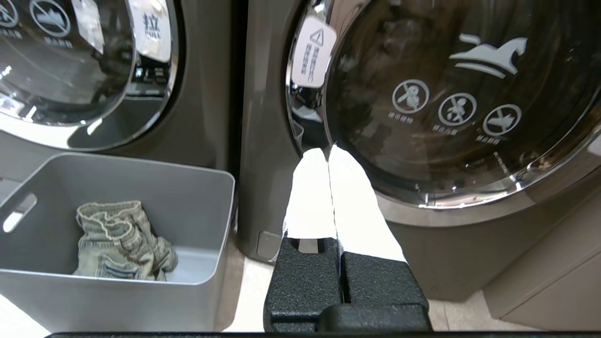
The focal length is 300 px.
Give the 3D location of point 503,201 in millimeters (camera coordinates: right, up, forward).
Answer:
(364, -54, 535)

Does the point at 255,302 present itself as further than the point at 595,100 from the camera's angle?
Yes

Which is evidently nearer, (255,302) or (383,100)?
(383,100)

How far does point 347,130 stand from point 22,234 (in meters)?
0.589

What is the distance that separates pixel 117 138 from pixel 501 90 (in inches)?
25.53

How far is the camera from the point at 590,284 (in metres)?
0.642

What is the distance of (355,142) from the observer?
20.15 inches

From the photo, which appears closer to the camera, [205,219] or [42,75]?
[42,75]

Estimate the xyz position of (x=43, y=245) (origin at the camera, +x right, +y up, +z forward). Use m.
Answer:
(-0.487, -0.141, 0.572)

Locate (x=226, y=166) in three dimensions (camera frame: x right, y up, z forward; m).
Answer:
(-0.158, 0.010, 0.648)

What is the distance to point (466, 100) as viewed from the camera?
44.2 cm

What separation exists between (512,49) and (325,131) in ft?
0.915

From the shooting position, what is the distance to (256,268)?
0.787 metres

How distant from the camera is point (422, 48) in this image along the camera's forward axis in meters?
0.408

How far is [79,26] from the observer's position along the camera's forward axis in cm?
45.1

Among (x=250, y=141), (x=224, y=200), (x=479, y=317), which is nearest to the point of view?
(x=250, y=141)

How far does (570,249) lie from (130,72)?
0.905m

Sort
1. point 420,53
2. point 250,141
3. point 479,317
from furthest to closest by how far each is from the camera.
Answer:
1. point 479,317
2. point 250,141
3. point 420,53

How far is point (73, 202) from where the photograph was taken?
0.643 m

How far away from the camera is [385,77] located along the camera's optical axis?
1.440 ft

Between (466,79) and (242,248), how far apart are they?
62.5 cm

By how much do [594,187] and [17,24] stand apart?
97.3 centimetres

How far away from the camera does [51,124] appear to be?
1.827 ft
